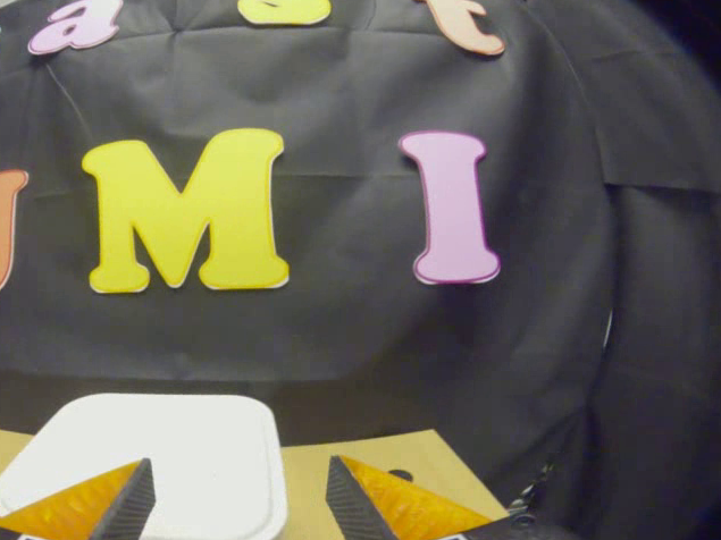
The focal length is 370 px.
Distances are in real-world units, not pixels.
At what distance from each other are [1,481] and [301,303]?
490 mm

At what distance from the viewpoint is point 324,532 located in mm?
384

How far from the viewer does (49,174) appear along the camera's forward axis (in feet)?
1.451

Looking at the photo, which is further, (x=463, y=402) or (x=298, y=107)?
(x=463, y=402)

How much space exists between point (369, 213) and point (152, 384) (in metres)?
0.487

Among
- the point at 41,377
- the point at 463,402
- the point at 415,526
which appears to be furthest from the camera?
the point at 463,402

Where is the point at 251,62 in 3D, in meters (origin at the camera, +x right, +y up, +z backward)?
(-0.156, 0.442, -0.549)

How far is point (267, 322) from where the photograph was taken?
21.89 inches

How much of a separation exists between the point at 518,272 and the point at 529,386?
10.83 inches

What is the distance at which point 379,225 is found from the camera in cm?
59.4

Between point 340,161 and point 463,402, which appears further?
point 463,402

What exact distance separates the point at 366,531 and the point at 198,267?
1.704ft

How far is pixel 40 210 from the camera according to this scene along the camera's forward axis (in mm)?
439

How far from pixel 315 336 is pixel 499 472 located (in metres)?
0.627

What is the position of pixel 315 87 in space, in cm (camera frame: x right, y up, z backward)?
(-5.1, 37.4, -58.0)

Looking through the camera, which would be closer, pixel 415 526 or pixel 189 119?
pixel 415 526

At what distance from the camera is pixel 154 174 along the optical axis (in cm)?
49.9

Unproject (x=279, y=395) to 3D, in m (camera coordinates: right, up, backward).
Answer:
(-0.127, -0.237, -0.564)

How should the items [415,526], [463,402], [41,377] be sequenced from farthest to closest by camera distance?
[463,402] → [41,377] → [415,526]

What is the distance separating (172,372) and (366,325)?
336 mm

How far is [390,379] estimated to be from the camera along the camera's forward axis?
0.625 metres

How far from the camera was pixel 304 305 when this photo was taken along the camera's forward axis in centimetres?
57.0

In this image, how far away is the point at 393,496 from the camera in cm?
10.6
